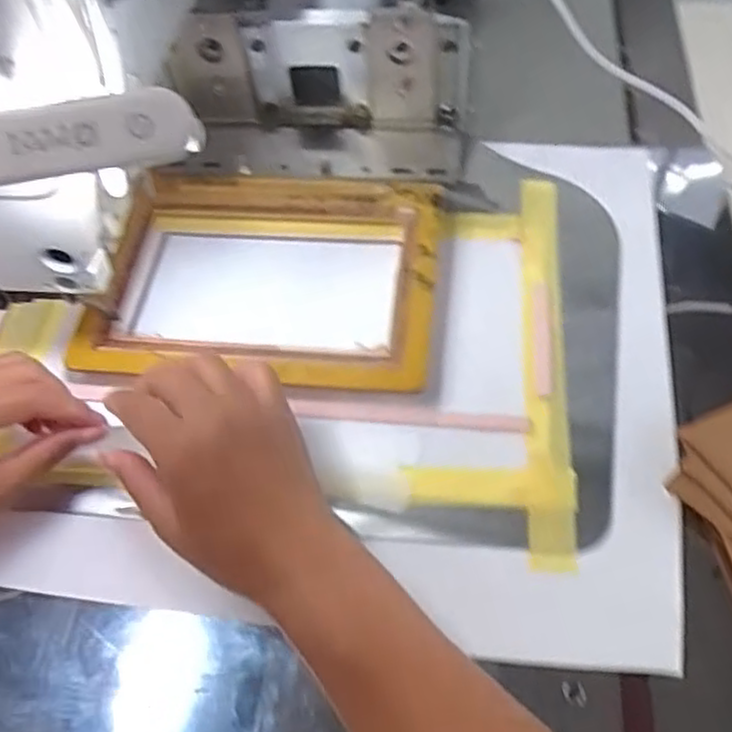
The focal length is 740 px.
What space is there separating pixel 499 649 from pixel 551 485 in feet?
0.313

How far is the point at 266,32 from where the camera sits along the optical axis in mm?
513

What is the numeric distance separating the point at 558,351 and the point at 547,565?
0.147 metres

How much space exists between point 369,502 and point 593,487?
0.126 metres

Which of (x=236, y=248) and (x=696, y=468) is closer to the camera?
(x=696, y=468)

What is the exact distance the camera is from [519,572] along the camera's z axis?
0.389 metres

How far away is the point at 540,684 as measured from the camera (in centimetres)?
35.8

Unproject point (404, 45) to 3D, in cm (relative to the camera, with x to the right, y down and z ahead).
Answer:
(2.6, -21.7, 50.0)

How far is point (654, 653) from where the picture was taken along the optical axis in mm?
362

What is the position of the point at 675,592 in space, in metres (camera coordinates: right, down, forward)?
(0.159, 0.116, 0.378)

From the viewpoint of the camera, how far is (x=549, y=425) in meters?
0.436

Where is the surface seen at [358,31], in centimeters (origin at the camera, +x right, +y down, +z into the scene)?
(-0.5, -22.8, 50.3)

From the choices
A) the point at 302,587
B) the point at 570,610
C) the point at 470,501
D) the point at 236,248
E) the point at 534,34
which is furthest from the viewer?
the point at 534,34

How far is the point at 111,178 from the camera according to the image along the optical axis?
14.29 inches

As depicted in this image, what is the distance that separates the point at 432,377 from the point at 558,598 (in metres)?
0.144

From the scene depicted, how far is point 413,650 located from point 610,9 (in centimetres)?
68.9

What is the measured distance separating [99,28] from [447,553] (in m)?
0.317

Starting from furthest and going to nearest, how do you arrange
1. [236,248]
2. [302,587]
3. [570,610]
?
[236,248], [570,610], [302,587]

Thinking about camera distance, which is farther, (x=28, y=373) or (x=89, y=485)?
(x=89, y=485)

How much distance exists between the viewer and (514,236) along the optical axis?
0.532 meters

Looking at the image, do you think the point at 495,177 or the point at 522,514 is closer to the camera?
the point at 522,514

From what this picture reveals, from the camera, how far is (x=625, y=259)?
49.6cm

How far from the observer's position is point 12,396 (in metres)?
0.379
